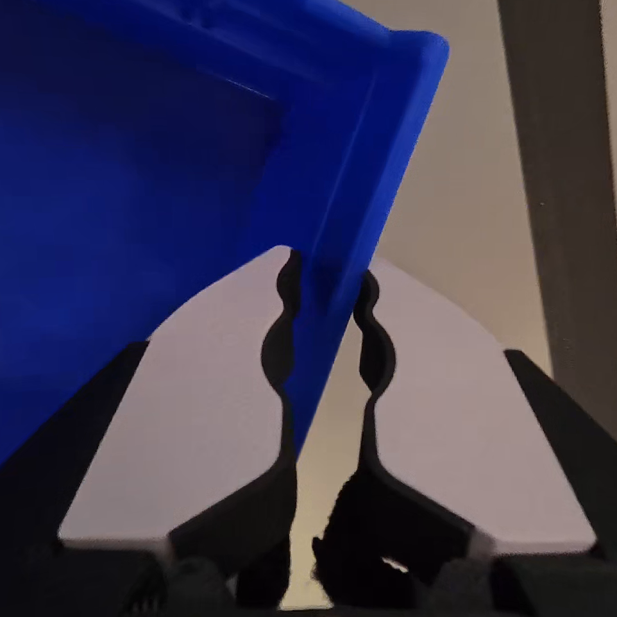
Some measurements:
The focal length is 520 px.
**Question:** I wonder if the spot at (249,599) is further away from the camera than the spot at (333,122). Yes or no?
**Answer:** yes

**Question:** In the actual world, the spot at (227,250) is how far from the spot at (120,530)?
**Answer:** 15 cm

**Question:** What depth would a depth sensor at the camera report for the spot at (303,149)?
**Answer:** 17 cm

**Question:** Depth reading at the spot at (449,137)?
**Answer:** 22 cm

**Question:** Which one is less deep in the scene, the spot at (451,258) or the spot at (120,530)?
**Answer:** the spot at (120,530)

